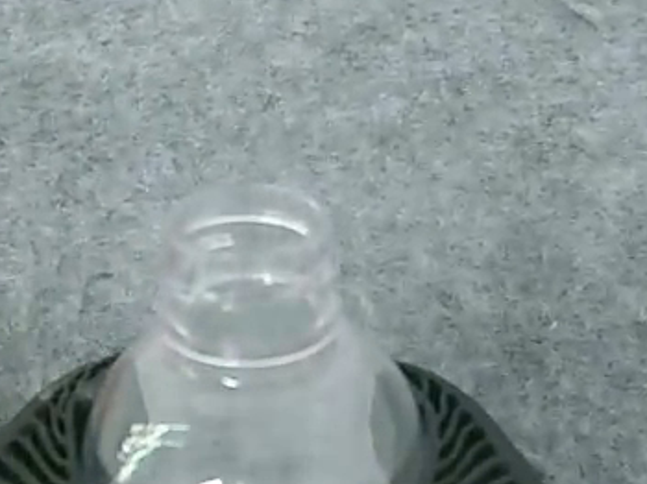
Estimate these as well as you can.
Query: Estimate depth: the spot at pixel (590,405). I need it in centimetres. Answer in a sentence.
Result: The spot at pixel (590,405) is at a depth of 22.0 centimetres.
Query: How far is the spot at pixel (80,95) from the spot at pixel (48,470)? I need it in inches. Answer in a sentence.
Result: The distance separating the spot at pixel (80,95) and the spot at pixel (48,470) is roughly 8.3 inches.
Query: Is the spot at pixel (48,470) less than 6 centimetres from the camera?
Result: No
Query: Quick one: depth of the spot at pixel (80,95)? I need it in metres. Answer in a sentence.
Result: The camera is separated from the spot at pixel (80,95) by 0.292 metres.
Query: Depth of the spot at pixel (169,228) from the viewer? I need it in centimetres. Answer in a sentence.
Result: The spot at pixel (169,228) lies at roughly 26.1 centimetres from the camera.
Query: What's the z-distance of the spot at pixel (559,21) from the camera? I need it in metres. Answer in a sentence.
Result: The spot at pixel (559,21) appears at a camera distance of 0.284 metres.
